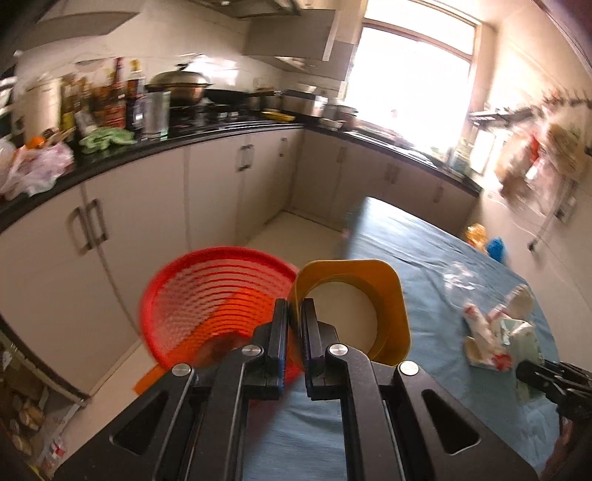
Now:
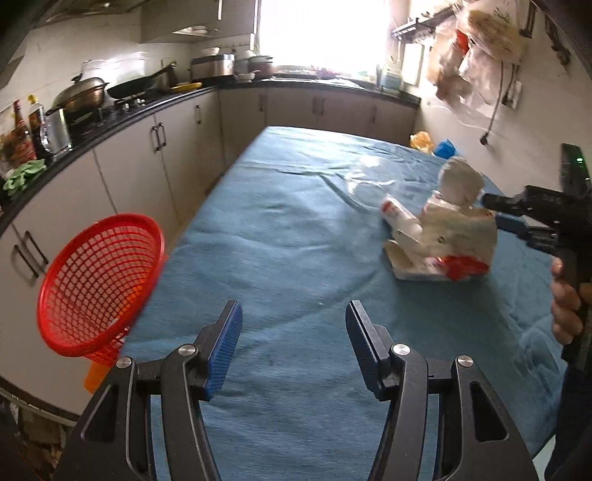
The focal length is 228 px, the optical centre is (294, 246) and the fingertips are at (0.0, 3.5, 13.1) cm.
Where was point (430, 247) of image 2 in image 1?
[495, 348]
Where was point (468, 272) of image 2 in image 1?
[508, 366]
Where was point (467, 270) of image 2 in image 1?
[508, 365]
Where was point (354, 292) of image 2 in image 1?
[447, 370]
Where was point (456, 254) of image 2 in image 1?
[507, 353]
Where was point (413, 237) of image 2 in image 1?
[486, 339]
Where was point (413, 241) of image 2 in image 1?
[486, 342]
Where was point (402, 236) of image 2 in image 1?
[479, 337]
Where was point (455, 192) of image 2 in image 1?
[517, 311]
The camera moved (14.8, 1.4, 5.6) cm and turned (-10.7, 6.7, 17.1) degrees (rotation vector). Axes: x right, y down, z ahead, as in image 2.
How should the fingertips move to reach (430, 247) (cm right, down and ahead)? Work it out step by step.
In image 1: (495, 348)
Lens distortion: too large to triangulate
Estimated depth ≈ 18.3 cm
Right of the camera ≈ 12.5 cm
Down from the camera ≈ 0.1 cm
Offset = (right, down, depth) - fingertips = (12.5, 0.1, 18.3) - (0.0, 3.5, 13.1) = (12.5, -3.4, 5.2) cm
Would the fingertips close on that exact spot? no
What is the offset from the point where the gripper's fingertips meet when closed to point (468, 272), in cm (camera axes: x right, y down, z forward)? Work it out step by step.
In image 1: (508, 366)
Lens distortion: too large to triangulate
Estimated depth ≈ 19.1 cm
Right of the camera ≈ 18.7 cm
Down from the camera ≈ 2.8 cm
Offset = (right, down, depth) - fingertips = (18.7, 2.8, 19.1) - (0.0, 3.5, 13.1) = (18.7, -0.7, 6.0) cm
Would the fingertips close on that exact spot? no
